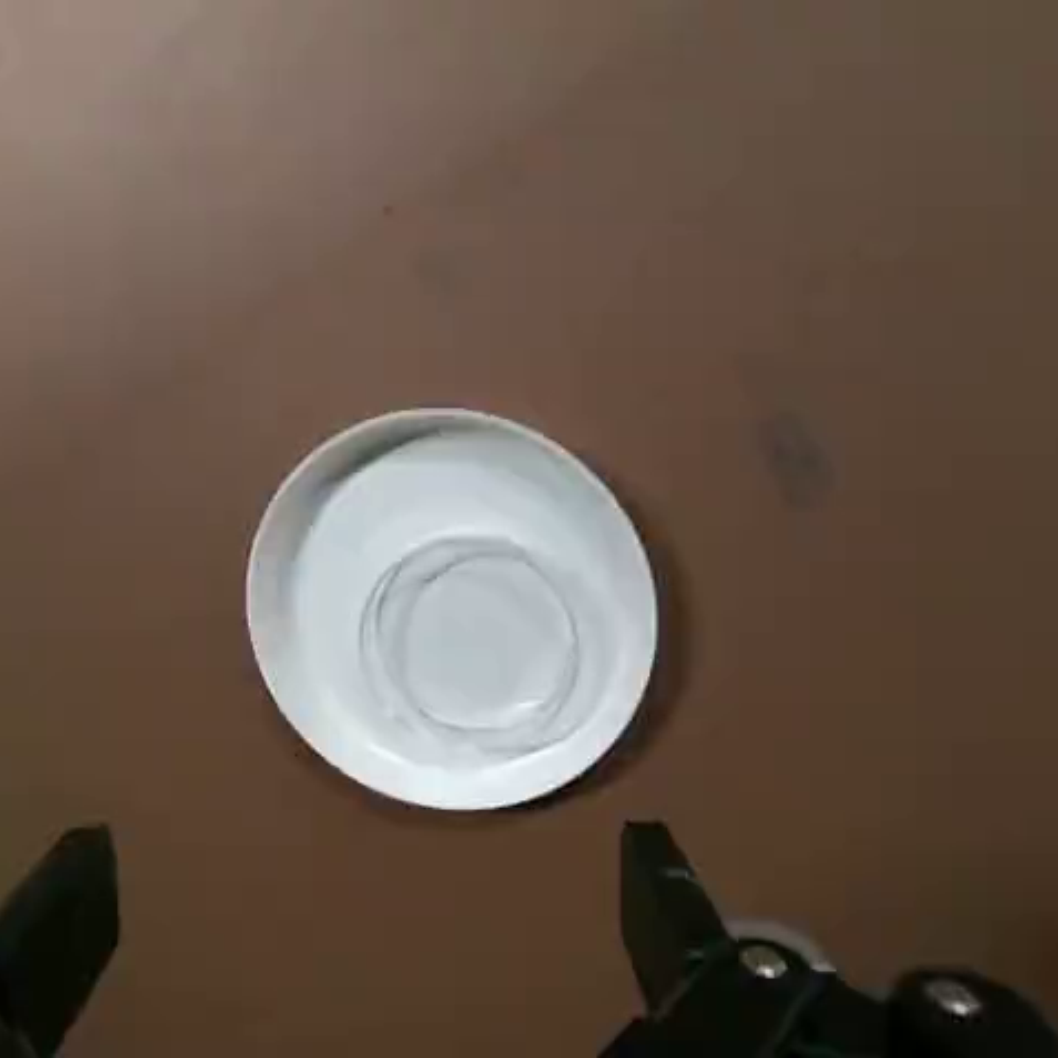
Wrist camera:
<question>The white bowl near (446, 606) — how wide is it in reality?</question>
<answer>18.5 centimeters</answer>
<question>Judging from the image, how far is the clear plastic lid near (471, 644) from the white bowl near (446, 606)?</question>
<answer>2.1 centimeters</answer>
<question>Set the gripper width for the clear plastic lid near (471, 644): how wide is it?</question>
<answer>10.0 centimeters</answer>
